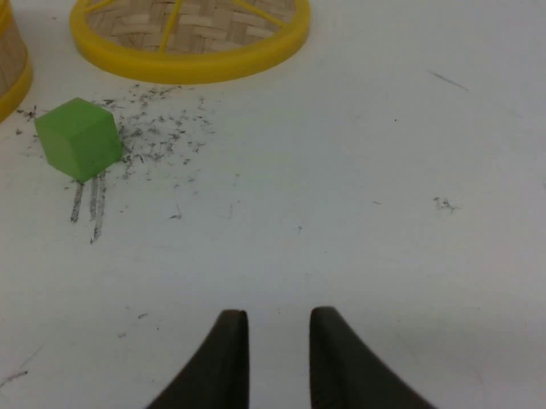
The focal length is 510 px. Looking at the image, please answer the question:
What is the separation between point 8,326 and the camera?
0.810 ft

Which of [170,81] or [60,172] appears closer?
[60,172]

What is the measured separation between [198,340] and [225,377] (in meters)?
0.17

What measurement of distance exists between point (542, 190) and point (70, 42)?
0.39 meters

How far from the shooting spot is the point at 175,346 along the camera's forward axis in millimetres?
240

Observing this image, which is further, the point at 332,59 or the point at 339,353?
the point at 332,59

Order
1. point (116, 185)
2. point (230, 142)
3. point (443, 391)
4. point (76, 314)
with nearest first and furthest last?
point (443, 391) → point (76, 314) → point (116, 185) → point (230, 142)

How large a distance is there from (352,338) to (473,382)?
6.21 inches

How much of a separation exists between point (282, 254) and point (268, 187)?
5.5cm

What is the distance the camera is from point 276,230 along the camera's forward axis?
29.4 centimetres

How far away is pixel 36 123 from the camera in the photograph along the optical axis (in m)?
0.31

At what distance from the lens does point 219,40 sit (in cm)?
40.8

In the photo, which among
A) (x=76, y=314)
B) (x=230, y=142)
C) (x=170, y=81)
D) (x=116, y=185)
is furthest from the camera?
(x=170, y=81)

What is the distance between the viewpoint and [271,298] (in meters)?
0.26

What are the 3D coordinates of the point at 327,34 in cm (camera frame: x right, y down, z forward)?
(4.9, -15.2, 46.7)

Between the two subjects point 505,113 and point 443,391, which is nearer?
point 443,391

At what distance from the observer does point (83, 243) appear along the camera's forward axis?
11.25 inches

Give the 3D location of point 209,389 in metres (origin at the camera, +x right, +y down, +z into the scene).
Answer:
(-0.010, 0.029, 0.081)

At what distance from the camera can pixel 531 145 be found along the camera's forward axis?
350 mm

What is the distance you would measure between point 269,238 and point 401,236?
74 mm

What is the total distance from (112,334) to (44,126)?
14.0cm

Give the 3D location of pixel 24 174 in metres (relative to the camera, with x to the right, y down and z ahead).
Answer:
(-0.159, -0.019, 0.328)

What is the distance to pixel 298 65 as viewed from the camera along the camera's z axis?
0.43m
